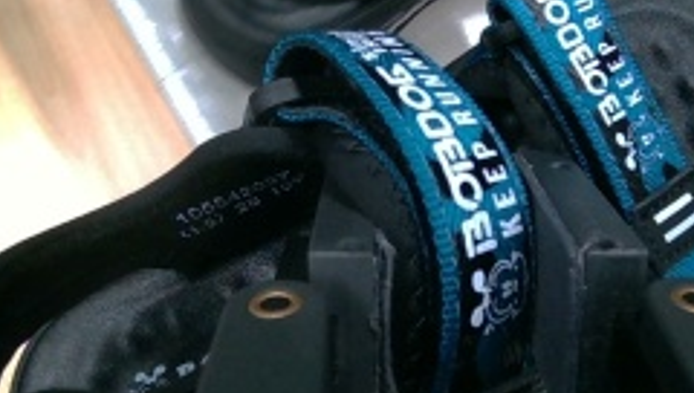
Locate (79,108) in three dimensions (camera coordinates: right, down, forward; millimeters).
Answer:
(-173, -58, 420)

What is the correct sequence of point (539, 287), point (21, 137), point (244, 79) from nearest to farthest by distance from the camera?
point (539, 287) → point (244, 79) → point (21, 137)

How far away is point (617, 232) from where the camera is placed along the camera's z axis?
0.239 feet

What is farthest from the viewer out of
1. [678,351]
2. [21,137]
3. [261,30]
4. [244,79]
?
[21,137]

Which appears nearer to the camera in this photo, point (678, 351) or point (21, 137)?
point (678, 351)

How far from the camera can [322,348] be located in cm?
6.4

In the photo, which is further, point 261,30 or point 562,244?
point 261,30

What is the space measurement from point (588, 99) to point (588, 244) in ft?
0.09

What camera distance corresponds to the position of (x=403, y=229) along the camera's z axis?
0.262 ft

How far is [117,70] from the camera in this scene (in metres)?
0.42

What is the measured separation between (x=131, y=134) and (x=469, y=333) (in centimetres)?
37.5

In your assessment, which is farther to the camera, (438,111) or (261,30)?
(261,30)

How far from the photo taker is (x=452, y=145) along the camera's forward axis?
7.7cm

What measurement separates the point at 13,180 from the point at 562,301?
0.41 meters

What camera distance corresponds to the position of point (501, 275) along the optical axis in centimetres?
7.8

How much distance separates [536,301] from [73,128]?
15.57 inches

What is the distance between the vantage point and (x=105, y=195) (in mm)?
408

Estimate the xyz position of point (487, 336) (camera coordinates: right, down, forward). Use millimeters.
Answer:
(18, 18, 80)

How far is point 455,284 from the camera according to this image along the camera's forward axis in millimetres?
76

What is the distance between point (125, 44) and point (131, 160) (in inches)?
3.19

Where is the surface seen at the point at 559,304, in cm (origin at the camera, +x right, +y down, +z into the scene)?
(2.6, 1.3, 7.5)

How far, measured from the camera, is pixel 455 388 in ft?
0.27

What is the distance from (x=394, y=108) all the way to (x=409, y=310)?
0.03m
